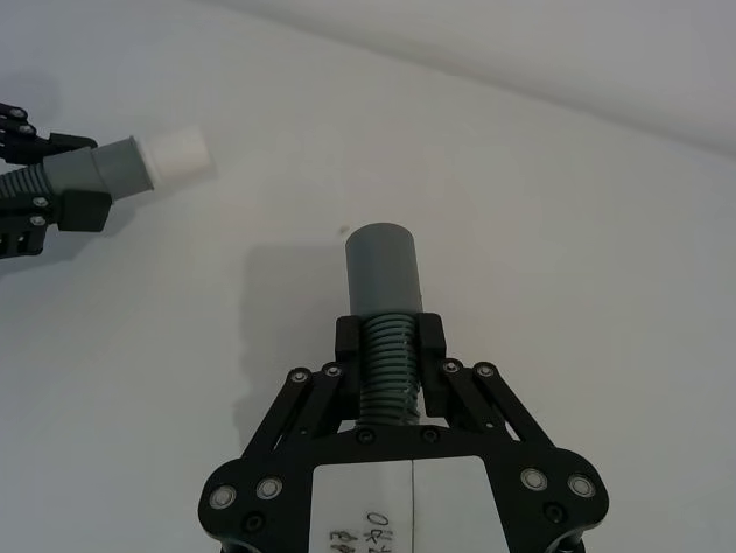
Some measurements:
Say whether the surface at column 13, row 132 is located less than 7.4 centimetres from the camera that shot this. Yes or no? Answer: no
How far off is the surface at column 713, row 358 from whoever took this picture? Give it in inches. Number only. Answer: 8.5
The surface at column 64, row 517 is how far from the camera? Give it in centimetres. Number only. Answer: 16.4
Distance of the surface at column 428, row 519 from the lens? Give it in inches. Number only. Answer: 3.7
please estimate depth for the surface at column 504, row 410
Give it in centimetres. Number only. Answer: 13.6
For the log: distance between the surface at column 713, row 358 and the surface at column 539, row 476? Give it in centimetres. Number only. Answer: 16.9
